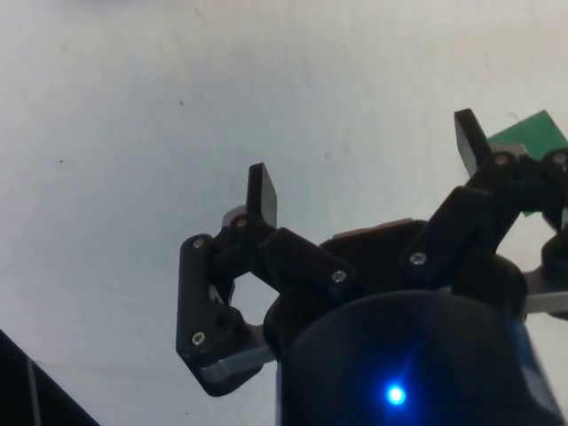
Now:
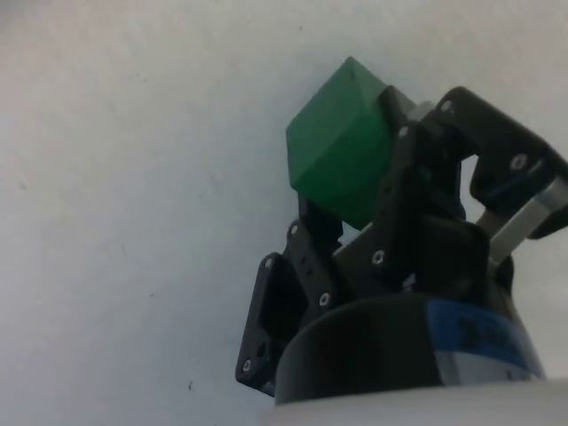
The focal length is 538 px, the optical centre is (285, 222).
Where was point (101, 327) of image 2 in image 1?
[167, 242]
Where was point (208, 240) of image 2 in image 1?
[308, 192]
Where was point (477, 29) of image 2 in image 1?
out of view
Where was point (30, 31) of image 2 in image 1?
out of view
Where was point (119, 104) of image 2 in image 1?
[311, 62]
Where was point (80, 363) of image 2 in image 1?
[123, 270]
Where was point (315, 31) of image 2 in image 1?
[493, 59]
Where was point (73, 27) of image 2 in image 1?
out of view
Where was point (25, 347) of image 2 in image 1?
[78, 245]
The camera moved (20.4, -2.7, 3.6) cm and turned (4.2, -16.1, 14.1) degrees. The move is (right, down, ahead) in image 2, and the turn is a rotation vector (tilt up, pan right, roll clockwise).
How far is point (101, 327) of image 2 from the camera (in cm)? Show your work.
Match in image 1: (167, 242)
Lens distortion: small
With the camera's turn undone = (167, 242) rotated by (-4.2, 16.1, -14.1) degrees = (331, 290)
Shift in x = 331 − 101 = 230 px
Pixels from centre = 331 − 285 = 46 px
Depth = (focal length × move right − pixels from centre × move ahead) / shift = (538 × 20.4 − 46 × 3.6) / 230 = (10975.2 − 165.6) / 230 = 10809.6 / 230 = 47.0 cm
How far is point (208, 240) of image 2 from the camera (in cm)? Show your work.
Match in image 1: (308, 192)
Lens distortion: small
With the camera's turn undone = (308, 192) rotated by (-4.2, 16.1, -14.1) degrees = (460, 207)
Shift in x = 460 − 208 = 252 px
Pixels from centre = 460 − 285 = 175 px
Depth = (focal length × move right − pixels from centre × move ahead) / shift = (538 × 20.4 − 175 × 3.6) / 252 = (10975.2 − 630) / 252 = 10345.2 / 252 = 41.1 cm
